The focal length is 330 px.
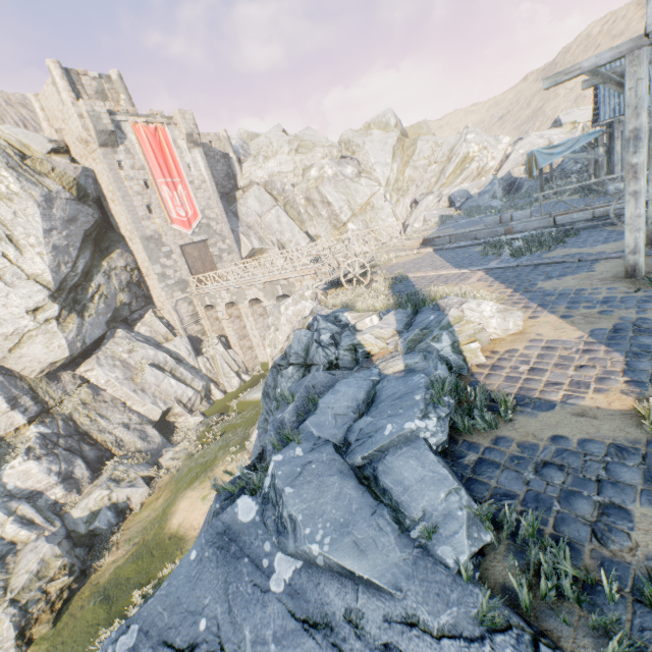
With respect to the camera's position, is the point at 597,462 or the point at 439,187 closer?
the point at 597,462

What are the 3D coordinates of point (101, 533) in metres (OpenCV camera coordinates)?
(-10.94, 10.10, 15.88)

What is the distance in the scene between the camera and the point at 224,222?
31.9 meters

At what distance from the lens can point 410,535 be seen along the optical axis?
273cm

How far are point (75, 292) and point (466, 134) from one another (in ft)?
122

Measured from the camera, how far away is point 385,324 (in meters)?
7.21

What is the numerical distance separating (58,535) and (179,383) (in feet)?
35.2

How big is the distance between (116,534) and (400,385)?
59.0 feet

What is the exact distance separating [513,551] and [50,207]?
28.8 m

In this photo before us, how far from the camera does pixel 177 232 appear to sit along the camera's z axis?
92.1 ft

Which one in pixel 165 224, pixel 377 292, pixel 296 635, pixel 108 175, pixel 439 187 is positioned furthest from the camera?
pixel 439 187

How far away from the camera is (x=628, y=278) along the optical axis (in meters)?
6.61

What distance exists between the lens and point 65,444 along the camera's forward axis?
18.5 metres

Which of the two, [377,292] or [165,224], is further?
[165,224]

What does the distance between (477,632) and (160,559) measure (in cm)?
1548

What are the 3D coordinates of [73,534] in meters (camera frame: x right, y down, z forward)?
(-12.39, 10.23, 16.02)

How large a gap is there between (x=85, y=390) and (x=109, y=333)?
4.50 meters

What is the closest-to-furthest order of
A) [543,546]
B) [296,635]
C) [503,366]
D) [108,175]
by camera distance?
[296,635] → [543,546] → [503,366] → [108,175]

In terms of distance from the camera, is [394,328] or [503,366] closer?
[503,366]

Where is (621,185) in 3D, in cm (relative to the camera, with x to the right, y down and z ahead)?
(1470, -696, 1619)

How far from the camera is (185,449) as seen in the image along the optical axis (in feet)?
64.1

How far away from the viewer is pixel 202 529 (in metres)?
4.68

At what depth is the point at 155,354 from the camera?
2444cm
